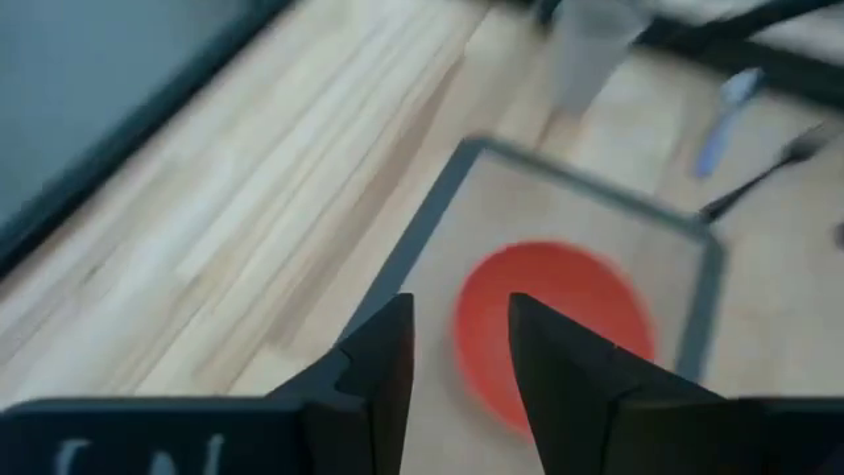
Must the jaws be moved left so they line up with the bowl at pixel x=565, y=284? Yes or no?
no
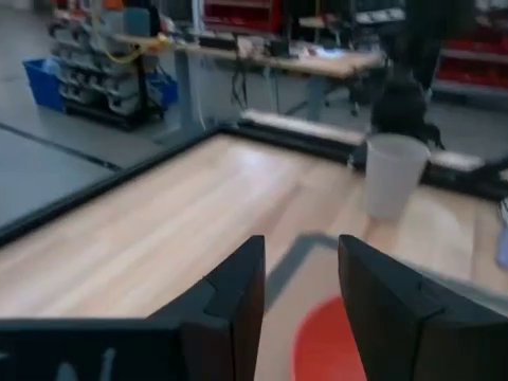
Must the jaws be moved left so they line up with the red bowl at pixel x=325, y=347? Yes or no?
no
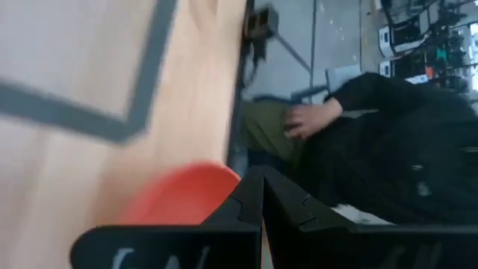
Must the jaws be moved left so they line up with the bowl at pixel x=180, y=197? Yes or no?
yes
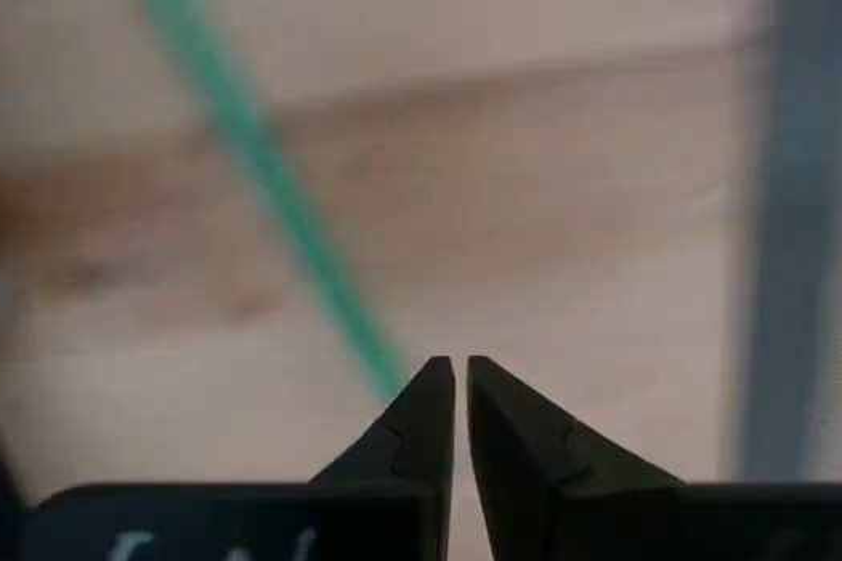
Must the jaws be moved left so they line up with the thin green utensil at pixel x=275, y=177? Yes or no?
yes
